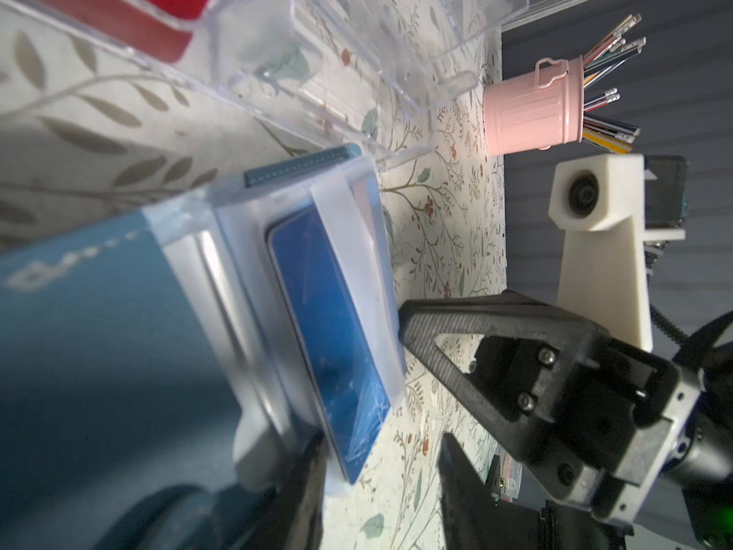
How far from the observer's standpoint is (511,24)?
609 mm

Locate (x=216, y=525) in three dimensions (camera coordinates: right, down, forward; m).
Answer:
(-0.037, 0.058, 0.078)

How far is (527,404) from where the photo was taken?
0.429 feet

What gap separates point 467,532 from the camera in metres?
0.06

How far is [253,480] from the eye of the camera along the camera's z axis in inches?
3.39

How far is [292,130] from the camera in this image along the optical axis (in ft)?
0.37

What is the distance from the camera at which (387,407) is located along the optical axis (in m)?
0.12

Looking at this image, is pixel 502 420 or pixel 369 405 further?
pixel 502 420

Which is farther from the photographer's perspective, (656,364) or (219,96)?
(656,364)

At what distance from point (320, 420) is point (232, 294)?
4.5 cm

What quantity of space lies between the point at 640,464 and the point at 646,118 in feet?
2.08

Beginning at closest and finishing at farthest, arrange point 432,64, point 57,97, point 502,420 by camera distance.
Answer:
1. point 57,97
2. point 502,420
3. point 432,64

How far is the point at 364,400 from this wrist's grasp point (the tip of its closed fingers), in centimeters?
1.8

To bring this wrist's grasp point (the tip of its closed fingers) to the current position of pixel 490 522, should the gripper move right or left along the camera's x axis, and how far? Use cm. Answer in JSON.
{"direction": "right", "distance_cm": 2.1}

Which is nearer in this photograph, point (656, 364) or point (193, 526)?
point (193, 526)

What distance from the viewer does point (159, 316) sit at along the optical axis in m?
0.07

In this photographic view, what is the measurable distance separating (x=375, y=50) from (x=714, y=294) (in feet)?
2.15

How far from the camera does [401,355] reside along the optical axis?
0.438 ft

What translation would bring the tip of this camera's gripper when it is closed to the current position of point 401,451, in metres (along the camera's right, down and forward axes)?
(0.017, 0.050, 0.094)

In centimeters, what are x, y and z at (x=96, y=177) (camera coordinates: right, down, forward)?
(-5.6, -1.9, 6.7)

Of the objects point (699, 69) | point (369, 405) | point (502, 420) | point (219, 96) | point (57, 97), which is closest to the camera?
point (57, 97)

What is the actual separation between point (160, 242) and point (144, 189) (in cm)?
1.8

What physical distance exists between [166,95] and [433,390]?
224mm

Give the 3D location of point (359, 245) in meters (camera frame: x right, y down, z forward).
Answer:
(-0.002, -0.009, 0.101)

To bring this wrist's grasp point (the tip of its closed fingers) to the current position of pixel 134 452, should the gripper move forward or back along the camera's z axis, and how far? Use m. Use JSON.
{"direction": "back", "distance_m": 0.030}

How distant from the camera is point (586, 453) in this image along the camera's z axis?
0.12 m

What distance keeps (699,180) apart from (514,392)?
61.3 centimetres
